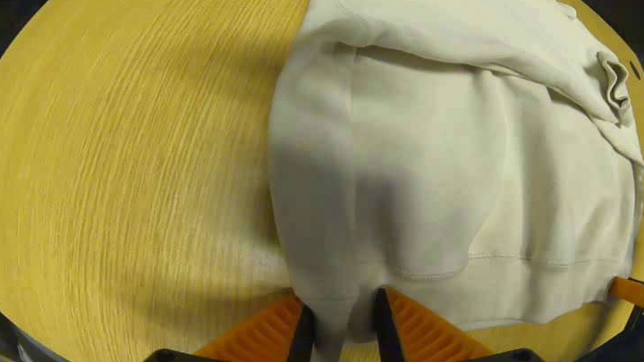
Q: Depth estimate for the surface at (195,340), please. I need it in inches. A rough figure will do. Just the number.
A: 5
Q: Which is nearer to us in this shot, the surface at (254,358) or the surface at (237,16)?
A: surface at (254,358)
Q: So how far away from us is the surface at (508,152) in this picture, in inches? A rough figure will do. Just the number.
A: 7
Q: the camera and the surface at (542,175) less than 10 inches apart? True or false?
A: True.
Q: depth of the surface at (353,69)
I need it in inches. A rough figure will do. Just the number.
A: 6
Q: Please verify whether the lens is less than 5 inches from the surface at (511,106). True or false?
A: False.
Q: Please compute the straight-line distance between the surface at (353,69) and the surface at (195,340). I need it in inches. A rough figure will do. Just the number.
A: 8
